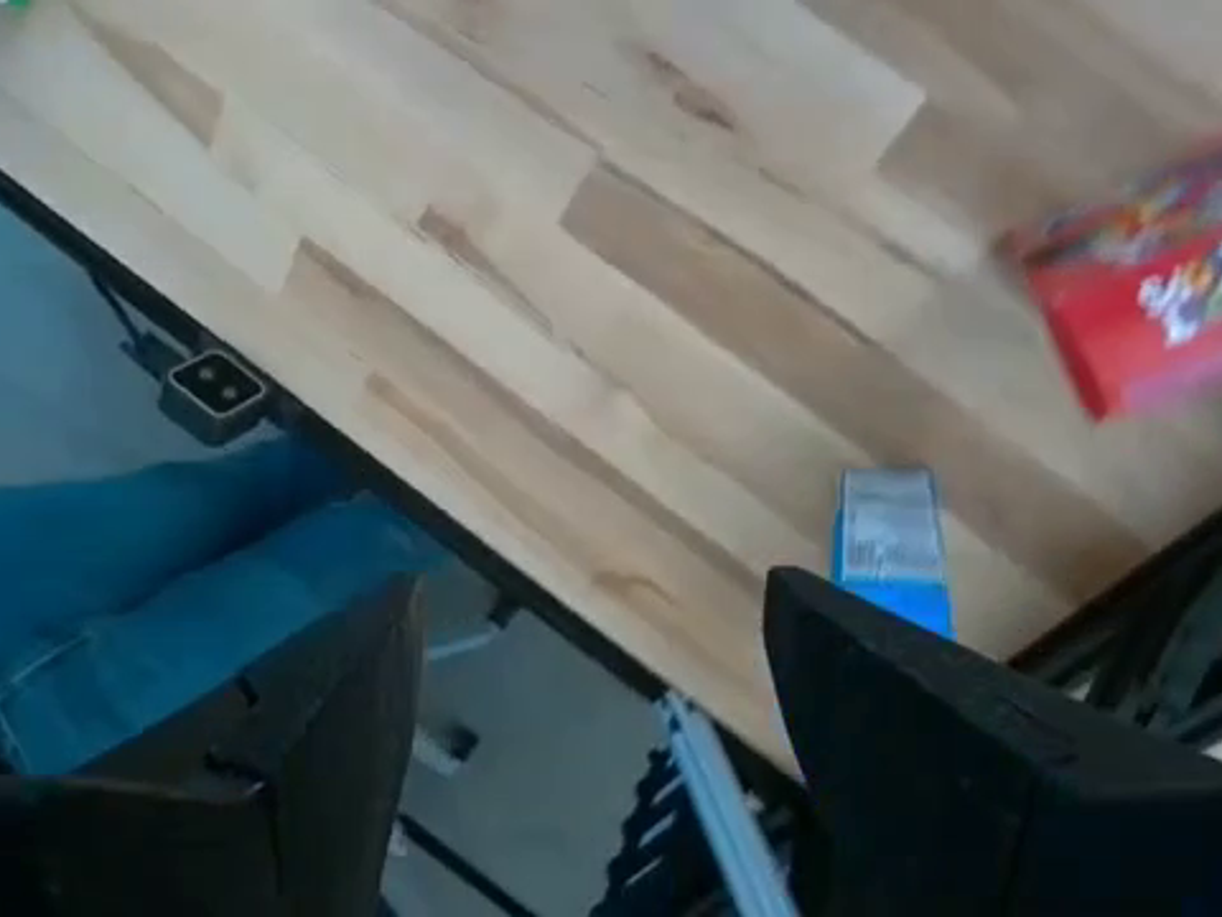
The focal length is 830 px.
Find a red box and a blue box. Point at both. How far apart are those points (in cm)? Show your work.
Red box: at (1174, 271), depth ≈ 21.7 cm
Blue box: at (884, 533), depth ≈ 33.5 cm
Difference across the image ≈ 8.4 cm
Depth difference = 33.5 - 21.7 = 11.8 cm
Distance = √(difference across the image² + depth difference²) = √(8.4² + 11.8²) = 14.5 cm
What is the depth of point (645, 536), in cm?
45.5
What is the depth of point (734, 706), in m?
0.481
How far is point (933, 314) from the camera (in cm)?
35.6
